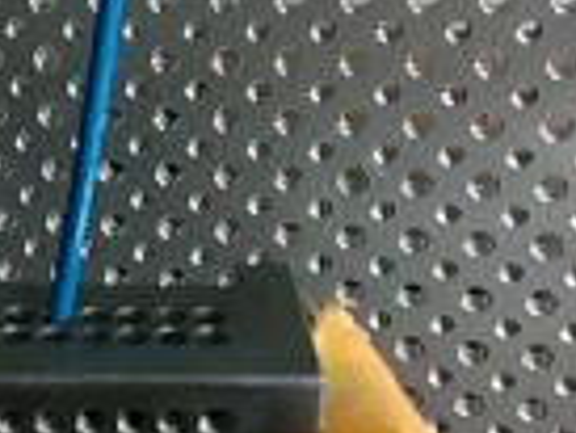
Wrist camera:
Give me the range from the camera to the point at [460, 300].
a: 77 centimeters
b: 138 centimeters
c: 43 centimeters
c
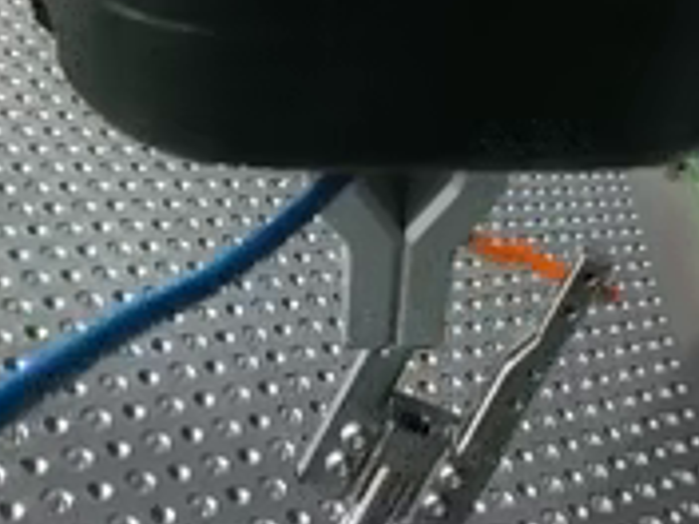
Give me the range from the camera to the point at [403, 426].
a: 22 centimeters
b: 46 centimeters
a
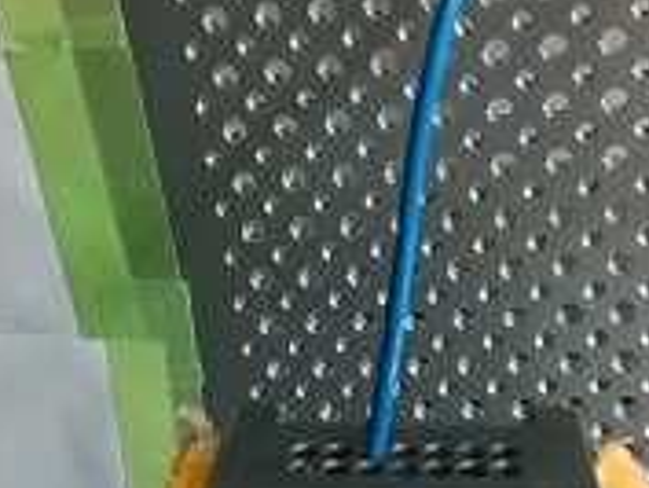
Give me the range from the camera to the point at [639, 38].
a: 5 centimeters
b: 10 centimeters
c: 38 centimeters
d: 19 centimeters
c
